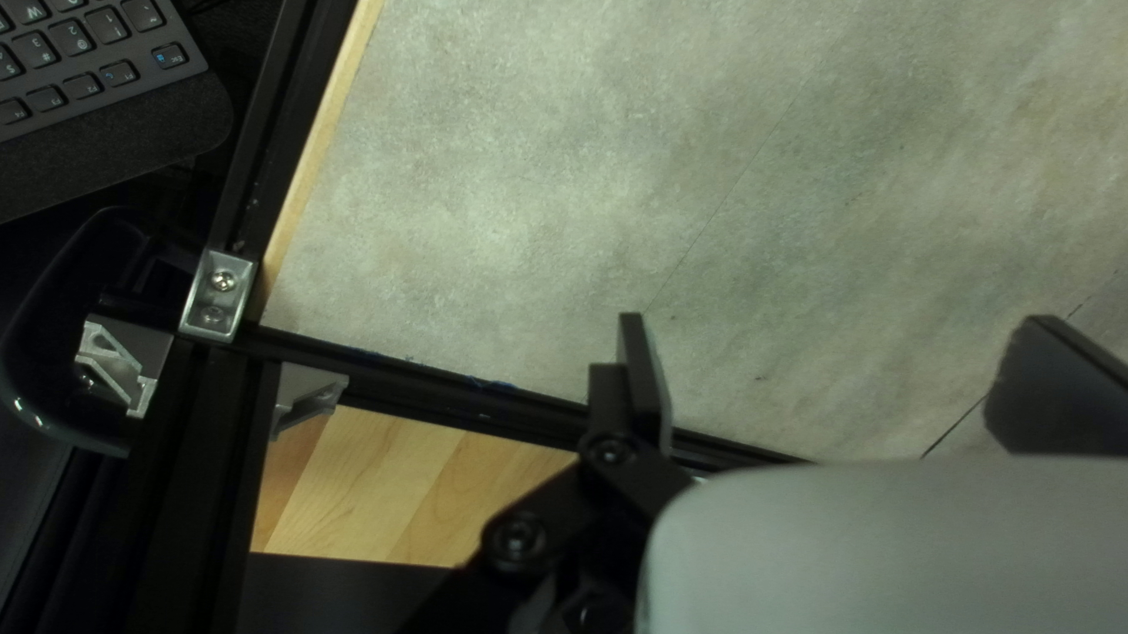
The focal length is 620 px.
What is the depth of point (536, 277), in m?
0.295
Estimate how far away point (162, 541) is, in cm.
17.8
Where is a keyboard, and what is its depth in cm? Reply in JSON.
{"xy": [94, 59], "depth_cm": 33.1}
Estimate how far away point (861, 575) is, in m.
0.066
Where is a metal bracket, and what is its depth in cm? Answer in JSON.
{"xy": [220, 295], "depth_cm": 24.8}
